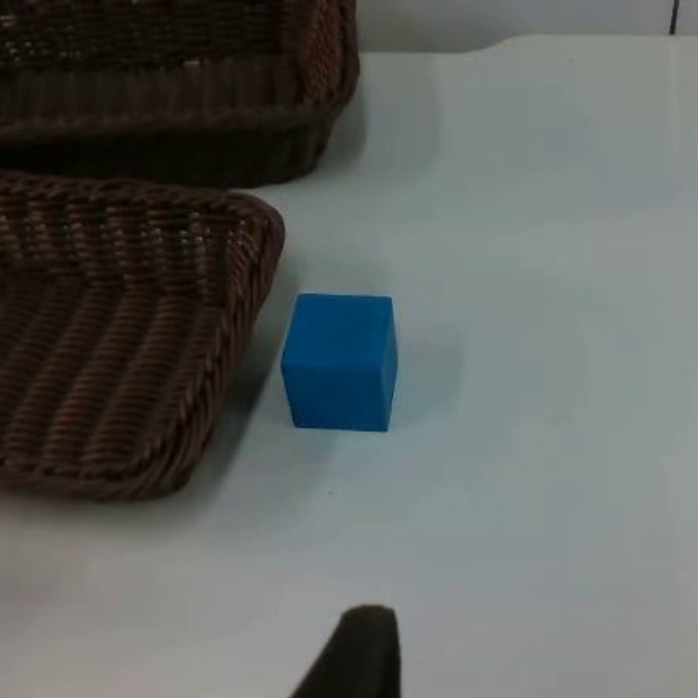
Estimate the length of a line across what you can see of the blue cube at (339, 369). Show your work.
Actual size ≈ 6.9 cm
Opposite edges: (337, 429), (342, 294)
Size in the image = √((342 - 337)² + (429 - 294)²) = 135 px
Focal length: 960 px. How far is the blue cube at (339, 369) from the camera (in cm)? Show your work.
Depth = focal length · actual size / size in the image = 960 · 6.9 / 135 = 49.1 cm
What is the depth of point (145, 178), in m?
0.594
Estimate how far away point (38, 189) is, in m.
0.531
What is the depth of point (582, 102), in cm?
67.0
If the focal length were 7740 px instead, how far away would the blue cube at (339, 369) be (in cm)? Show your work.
Depth = focal length · actual size / size in the image = 7740 · 6.9 / 135 = 395.6 cm
